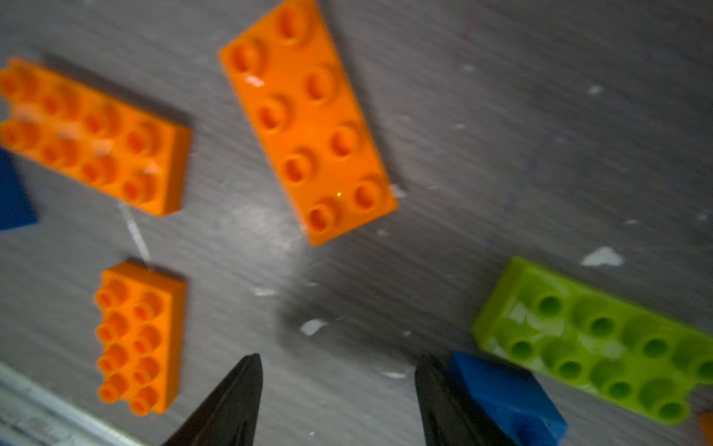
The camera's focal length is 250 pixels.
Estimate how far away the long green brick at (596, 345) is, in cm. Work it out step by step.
Physical size ~ 3.1 cm
Edges: (578, 389), (616, 297)
Size in the image = sqrt((616 - 578)**2 + (389 - 297)**2) = 100 px
Distance from the camera = focal length * physical size / size in the image = 250 * 3.1 / 100 = 7.8 cm
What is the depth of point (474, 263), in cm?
8.7
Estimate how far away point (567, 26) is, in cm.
6.7
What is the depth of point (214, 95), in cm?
8.6
